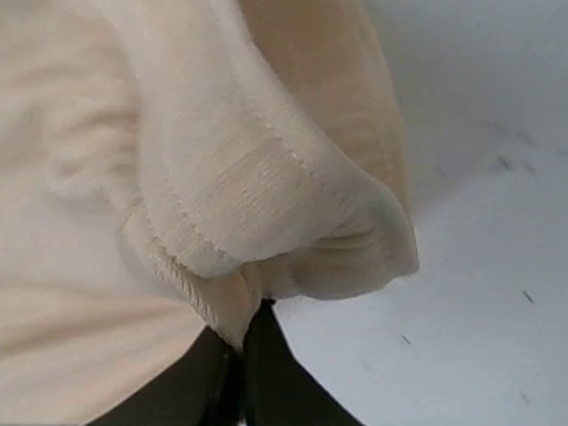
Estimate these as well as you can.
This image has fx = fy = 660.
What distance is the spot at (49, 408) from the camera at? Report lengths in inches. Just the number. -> 11.9
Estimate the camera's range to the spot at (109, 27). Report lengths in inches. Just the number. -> 8.7
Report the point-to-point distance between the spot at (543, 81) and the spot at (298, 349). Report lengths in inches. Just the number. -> 5.6
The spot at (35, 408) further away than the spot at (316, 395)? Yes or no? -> Yes.
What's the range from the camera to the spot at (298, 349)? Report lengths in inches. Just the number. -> 10.8
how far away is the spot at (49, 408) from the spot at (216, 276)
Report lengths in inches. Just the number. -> 7.9
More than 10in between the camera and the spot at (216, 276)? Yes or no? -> No.
